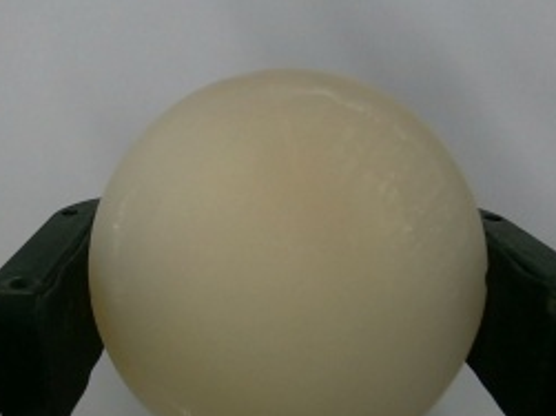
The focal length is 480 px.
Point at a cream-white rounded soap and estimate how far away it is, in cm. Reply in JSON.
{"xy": [289, 251], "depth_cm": 6.9}
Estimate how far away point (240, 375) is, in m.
0.07
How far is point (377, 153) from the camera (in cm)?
7.1
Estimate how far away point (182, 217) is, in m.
0.07
